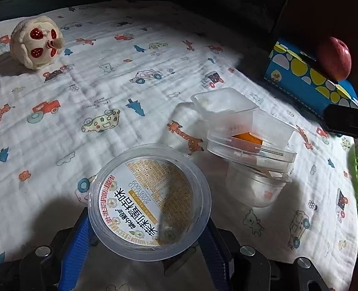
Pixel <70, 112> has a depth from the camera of 8.5in.
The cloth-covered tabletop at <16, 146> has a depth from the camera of 6.6in.
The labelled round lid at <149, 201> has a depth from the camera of 4.5in.
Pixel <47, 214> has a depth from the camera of 5.5in.
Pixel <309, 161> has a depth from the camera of 10.5in.
